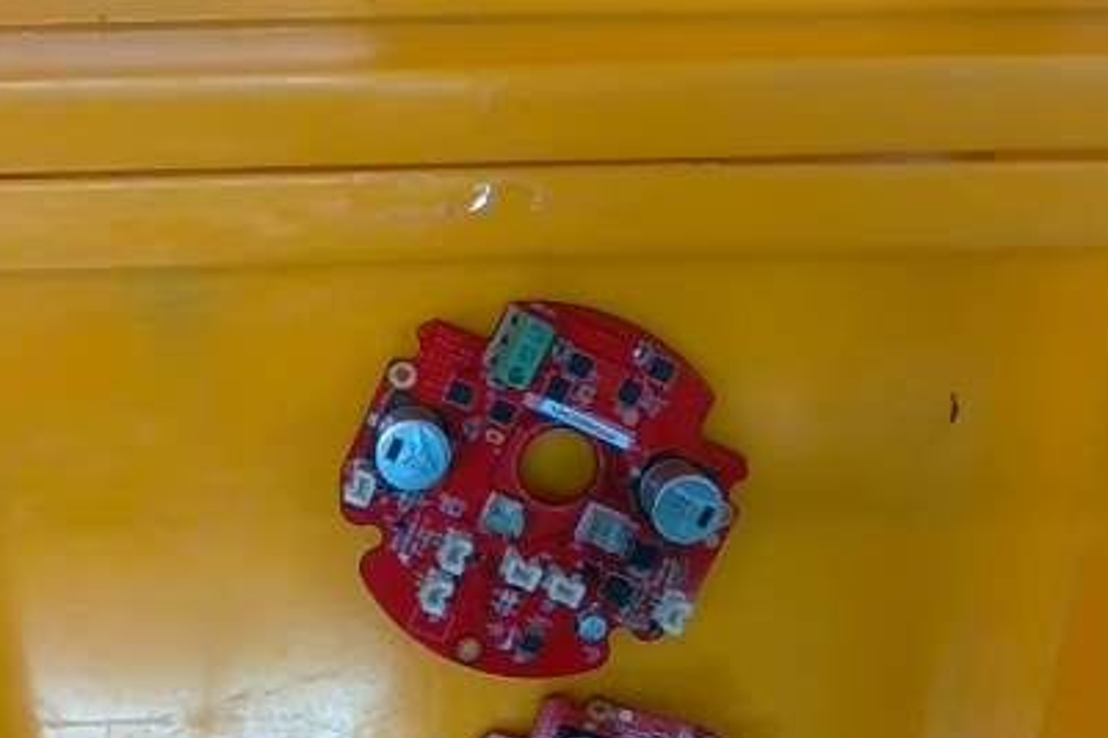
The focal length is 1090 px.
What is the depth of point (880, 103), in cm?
17.3
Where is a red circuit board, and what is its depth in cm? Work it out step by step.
Location: (479, 568)
Endpoints: (460, 663), (616, 321)
Size in pixels = √((616 - 460)² + (663 - 321)²) = 376 px
True size ≈ 9.0 cm
Depth = focal length × true size / size in pixels = 1090 × 9.0 / 376 = 26.1 cm
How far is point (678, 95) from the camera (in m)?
0.172
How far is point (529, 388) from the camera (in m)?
0.251
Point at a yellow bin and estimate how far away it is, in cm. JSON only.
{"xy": [846, 9], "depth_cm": 22.9}
